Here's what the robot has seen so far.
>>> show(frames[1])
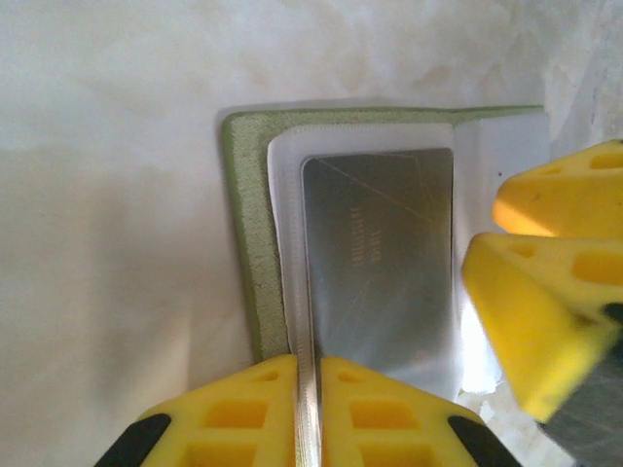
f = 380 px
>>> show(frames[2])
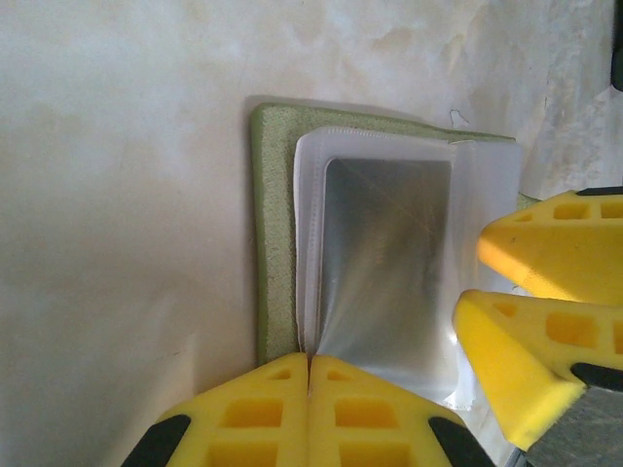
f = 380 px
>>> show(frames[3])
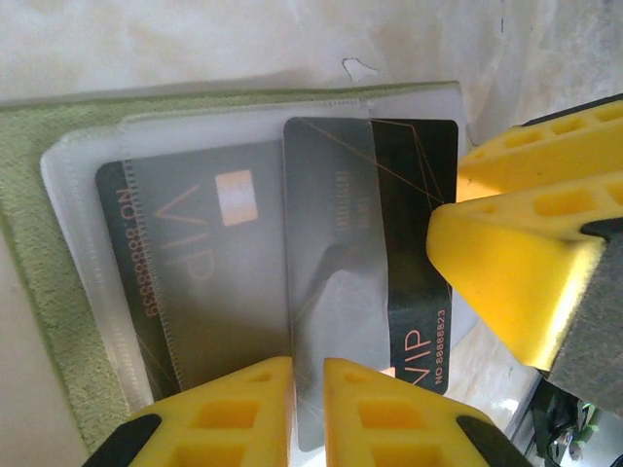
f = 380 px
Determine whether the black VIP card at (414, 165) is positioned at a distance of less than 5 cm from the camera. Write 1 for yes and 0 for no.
0
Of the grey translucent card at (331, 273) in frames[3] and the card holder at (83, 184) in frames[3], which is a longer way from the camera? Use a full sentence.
Ranking the grey translucent card at (331, 273) in frames[3] and the card holder at (83, 184) in frames[3] by depth, the farther comes out as the grey translucent card.
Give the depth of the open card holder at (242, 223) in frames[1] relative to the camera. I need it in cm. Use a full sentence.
The open card holder at (242, 223) in frames[1] lies at roughly 8.4 cm from the camera.
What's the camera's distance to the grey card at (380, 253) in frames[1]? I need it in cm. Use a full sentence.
The grey card at (380, 253) in frames[1] appears at a camera distance of 10.8 cm.
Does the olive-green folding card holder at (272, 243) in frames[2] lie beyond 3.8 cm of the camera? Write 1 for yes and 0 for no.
1
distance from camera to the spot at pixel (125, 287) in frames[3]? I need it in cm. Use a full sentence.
Looking through the camera, the spot at pixel (125, 287) in frames[3] is about 6.9 cm away.
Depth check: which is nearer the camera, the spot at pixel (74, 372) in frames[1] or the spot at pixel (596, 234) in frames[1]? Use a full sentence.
The nearer to the camera, of the spot at pixel (74, 372) in frames[1] and the spot at pixel (596, 234) in frames[1], is the spot at pixel (74, 372) in frames[1].
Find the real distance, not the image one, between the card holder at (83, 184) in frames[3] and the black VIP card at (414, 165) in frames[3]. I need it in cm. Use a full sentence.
A string stretched from the card holder at (83, 184) in frames[3] to the black VIP card at (414, 165) in frames[3] would measure 7.8 cm.
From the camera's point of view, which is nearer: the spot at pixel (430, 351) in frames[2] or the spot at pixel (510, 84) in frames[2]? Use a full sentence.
Measured from the camera, the closer of the spot at pixel (430, 351) in frames[2] and the spot at pixel (510, 84) in frames[2] is the spot at pixel (430, 351) in frames[2].
